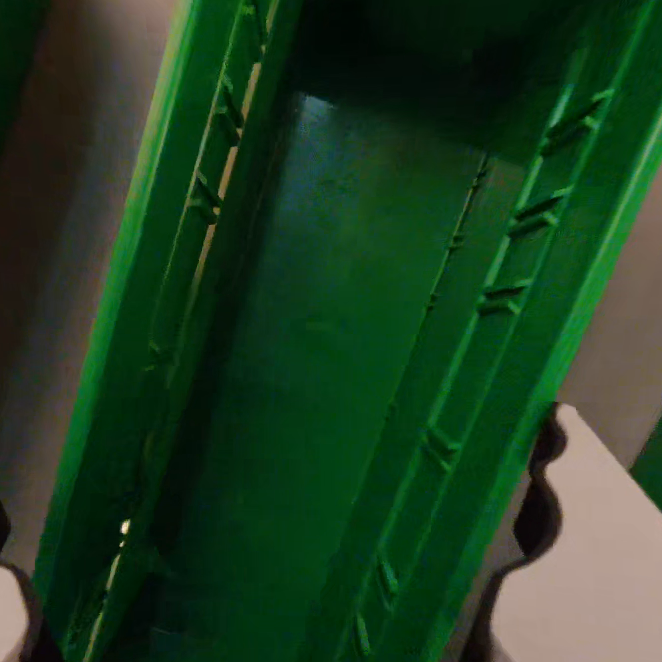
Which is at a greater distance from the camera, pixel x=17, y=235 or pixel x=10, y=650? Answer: pixel x=17, y=235
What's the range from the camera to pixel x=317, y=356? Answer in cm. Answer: 21.8
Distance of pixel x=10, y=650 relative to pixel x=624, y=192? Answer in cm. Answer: 13.9
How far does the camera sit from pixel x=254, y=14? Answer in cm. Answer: 15.4
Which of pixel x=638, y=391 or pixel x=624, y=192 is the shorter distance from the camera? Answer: pixel x=624, y=192
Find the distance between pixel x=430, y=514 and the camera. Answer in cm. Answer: 15.0
